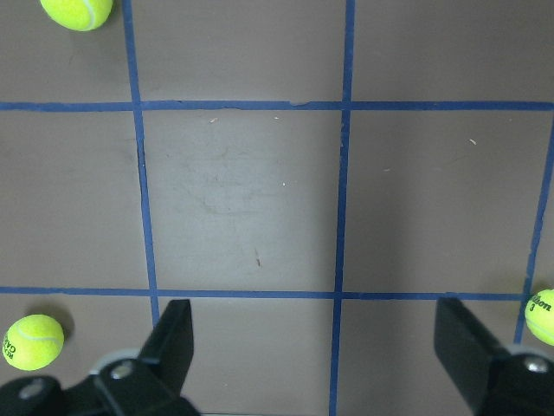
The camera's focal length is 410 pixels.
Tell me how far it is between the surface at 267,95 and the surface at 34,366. about 42.6 cm
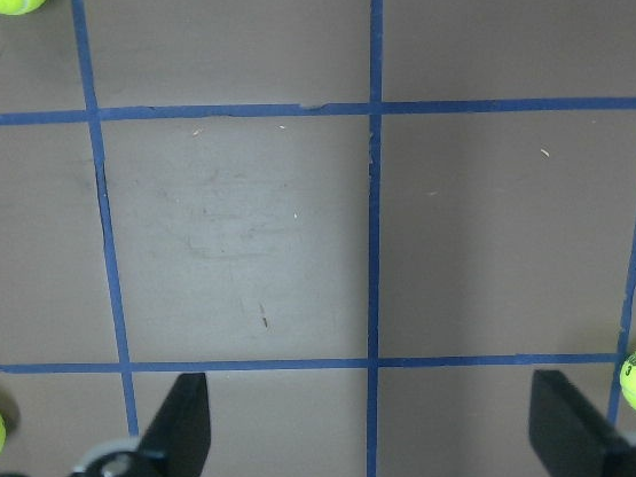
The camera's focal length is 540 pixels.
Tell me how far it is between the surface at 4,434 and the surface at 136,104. about 34.0 cm
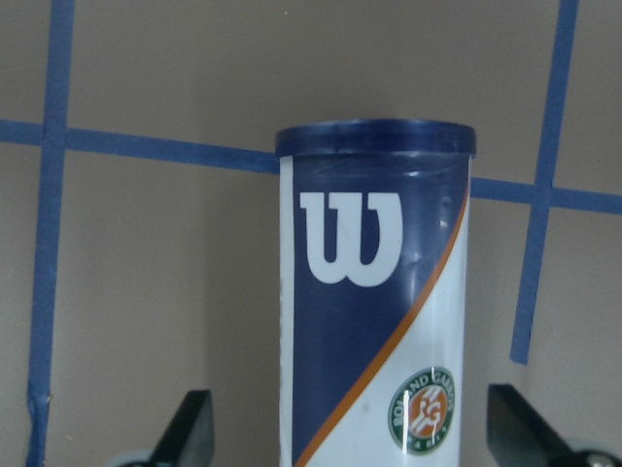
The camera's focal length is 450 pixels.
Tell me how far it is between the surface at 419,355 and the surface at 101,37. about 19.1 cm
